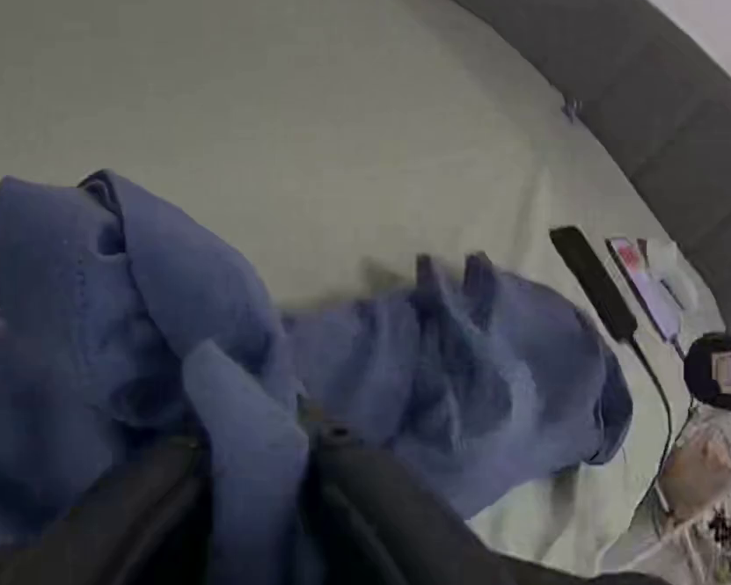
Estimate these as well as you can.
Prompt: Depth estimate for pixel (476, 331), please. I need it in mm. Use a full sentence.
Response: Looking through the camera, pixel (476, 331) is about 265 millimetres away.

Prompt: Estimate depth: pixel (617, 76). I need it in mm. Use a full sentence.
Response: The estimated depth of pixel (617, 76) from the camera is 817 millimetres.

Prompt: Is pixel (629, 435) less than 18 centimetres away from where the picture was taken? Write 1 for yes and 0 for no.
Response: 0

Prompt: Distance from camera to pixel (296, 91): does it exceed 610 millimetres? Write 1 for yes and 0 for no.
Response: 0

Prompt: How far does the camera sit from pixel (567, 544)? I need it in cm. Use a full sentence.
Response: The distance from the camera to pixel (567, 544) is 30.9 centimetres.

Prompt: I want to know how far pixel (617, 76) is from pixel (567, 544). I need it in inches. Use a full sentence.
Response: Taking depth into account, pixel (617, 76) and pixel (567, 544) are 32.5 inches apart.

